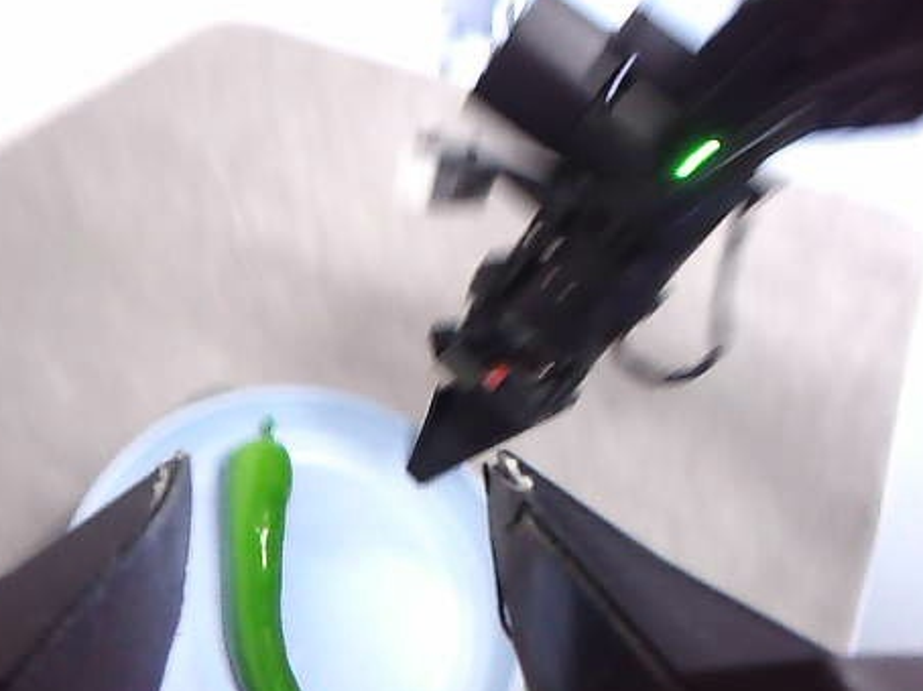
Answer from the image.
Up-down offset from the TCP line to the plate at (389, 604), per the wrist camera?
Answer:
down 0.266 meters
Would moving the gripper 0.7 meters in its pointing direction leave it still before the plate at (389, 604)? Reply YES or NO.
Answer:
NO
How far apart sideways are the gripper tips and the plate at (389, 604), and in what direction?
Answer:
right 0.026 meters
